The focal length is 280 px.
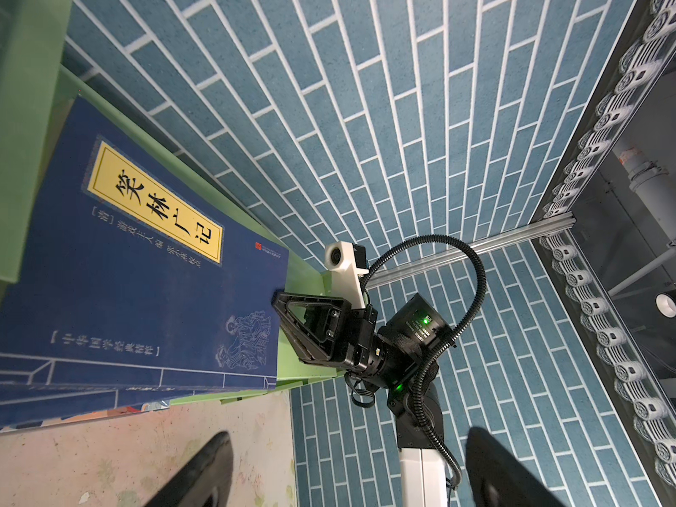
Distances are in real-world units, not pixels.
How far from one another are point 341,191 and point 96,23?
1.283 feet

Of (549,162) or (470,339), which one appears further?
(470,339)

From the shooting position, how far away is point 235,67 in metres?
0.39

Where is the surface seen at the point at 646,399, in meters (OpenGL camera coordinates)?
(0.715, -0.313, -0.606)

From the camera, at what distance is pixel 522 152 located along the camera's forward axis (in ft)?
1.89

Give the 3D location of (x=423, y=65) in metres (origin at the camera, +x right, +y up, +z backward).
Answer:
(0.121, 0.243, -0.415)

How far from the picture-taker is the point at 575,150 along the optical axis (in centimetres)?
58.8

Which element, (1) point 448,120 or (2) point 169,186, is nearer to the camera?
(2) point 169,186

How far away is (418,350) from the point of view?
1.042ft

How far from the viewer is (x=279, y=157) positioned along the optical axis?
51.2 cm

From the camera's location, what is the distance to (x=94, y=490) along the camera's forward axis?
0.36 meters

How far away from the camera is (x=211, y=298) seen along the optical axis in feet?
0.69

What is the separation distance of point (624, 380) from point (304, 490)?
34.93 inches

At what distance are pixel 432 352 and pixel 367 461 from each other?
2.091ft

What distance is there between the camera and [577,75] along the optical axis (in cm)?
45.4

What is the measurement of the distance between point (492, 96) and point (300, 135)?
31.3cm

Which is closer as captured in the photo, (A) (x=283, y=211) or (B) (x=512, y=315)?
(A) (x=283, y=211)

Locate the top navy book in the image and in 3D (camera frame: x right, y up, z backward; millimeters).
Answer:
(129, 286), at (-114, -17, -160)
